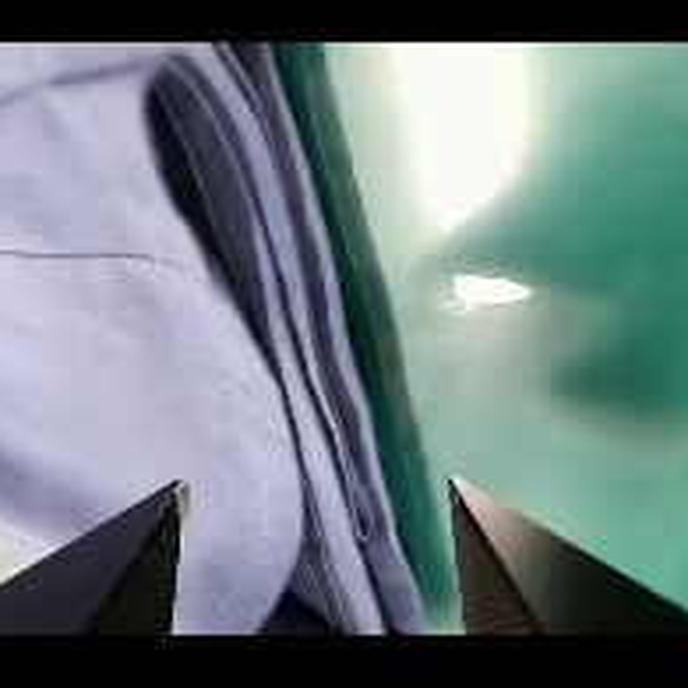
<question>What's the range from the camera to point [100, 188]?
A: 40.9 centimeters
B: 9.5 centimeters
C: 19.7 centimeters</question>
<answer>C</answer>
<question>How much distance separates the camera from point [344, 608]?
A: 13.0 centimeters
B: 24.1 centimeters</question>
<answer>B</answer>
<question>Which has the lower depth value, point [333, 135] or point [294, 389]?
A: point [333, 135]
B: point [294, 389]</question>
<answer>A</answer>
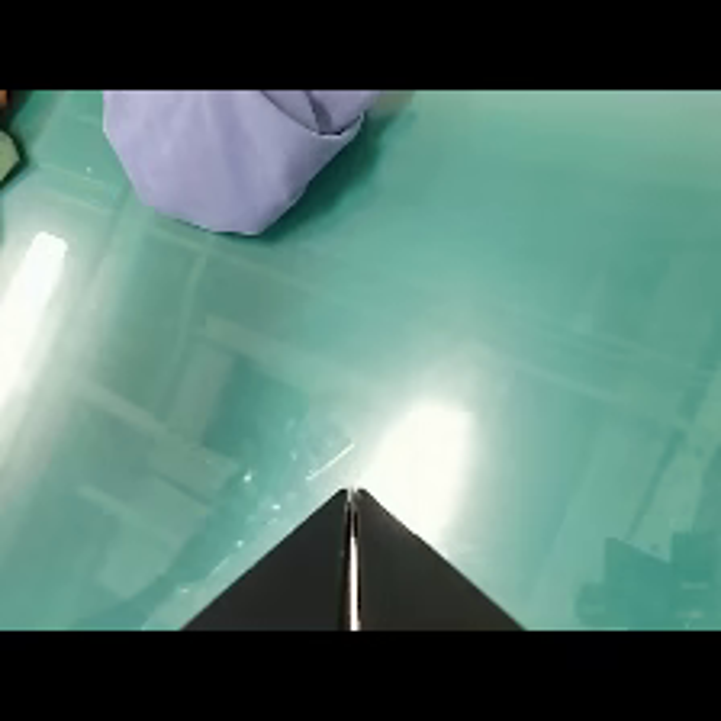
<question>What's the range from the camera to point [571, 474]?
A: 40.8 centimeters
B: 80.3 centimeters</question>
<answer>A</answer>
<question>How much distance separates the camera from point [201, 165]?
A: 49.1 centimeters
B: 76.3 centimeters</question>
<answer>A</answer>
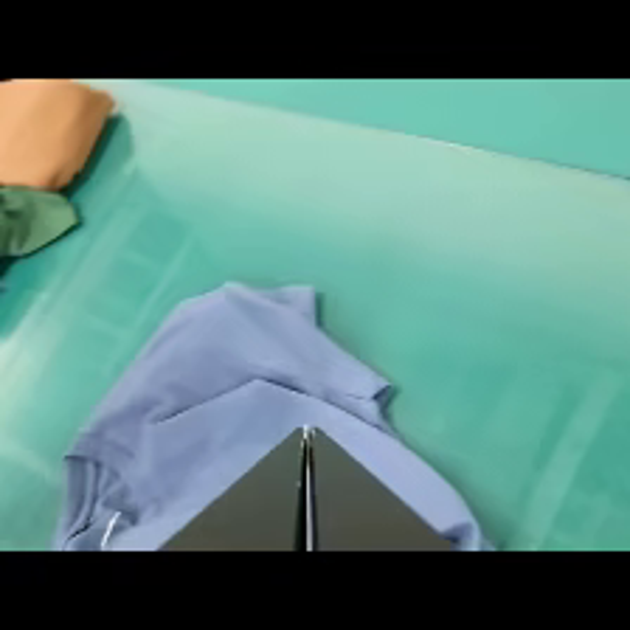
<question>What's the range from the camera to point [49, 352]?
A: 37.1 centimeters
B: 71.0 centimeters
C: 19.4 centimeters</question>
<answer>B</answer>
<question>How much distance separates the camera from point [271, 496]?
A: 46.6 centimeters
B: 12.5 centimeters
C: 24.1 centimeters</question>
<answer>B</answer>
